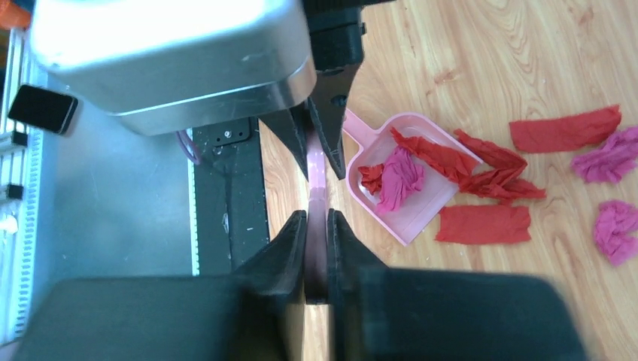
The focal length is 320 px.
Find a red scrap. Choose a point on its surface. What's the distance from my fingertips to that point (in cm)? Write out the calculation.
Where the fingertips would meet: pixel (302, 217), depth ≈ 14.9 cm
Red scrap: pixel (561, 134), depth ≈ 38.6 cm
Ahead = object depth − fingertip depth = 38.6 − 14.9 = 23.7 cm
Right of the fingertips ≈ 30.3 cm
Down from the fingertips ≈ -7.1 cm
Distance = √(ahead² + right² + down²) = √(23.7² + 30.3² + (-7.1)²) = 39.1 cm
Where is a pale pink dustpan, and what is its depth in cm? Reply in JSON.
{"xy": [406, 221], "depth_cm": 42.1}
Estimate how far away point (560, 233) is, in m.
0.370
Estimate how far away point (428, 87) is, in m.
0.448
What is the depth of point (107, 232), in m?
0.555
